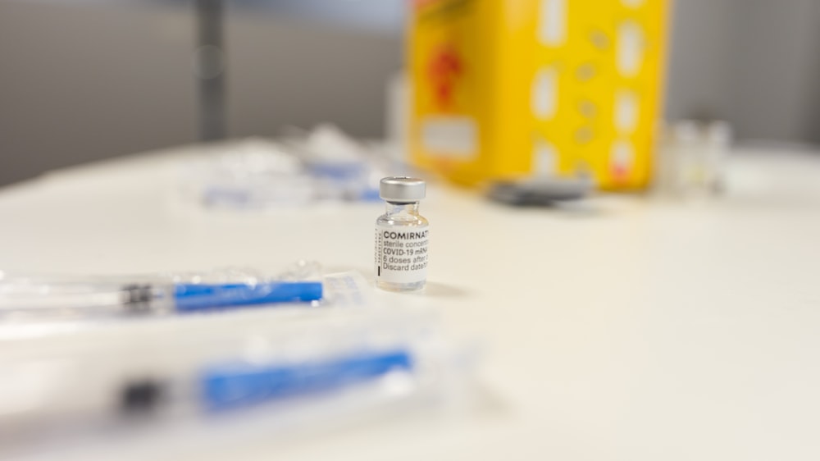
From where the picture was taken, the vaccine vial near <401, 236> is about 276 millimetres away.
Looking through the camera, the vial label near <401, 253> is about 278 millimetres away.
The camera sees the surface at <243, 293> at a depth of 251 millimetres.
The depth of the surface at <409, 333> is 218 millimetres.
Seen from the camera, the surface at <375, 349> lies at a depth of 212 millimetres.
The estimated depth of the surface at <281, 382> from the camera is 203 millimetres.
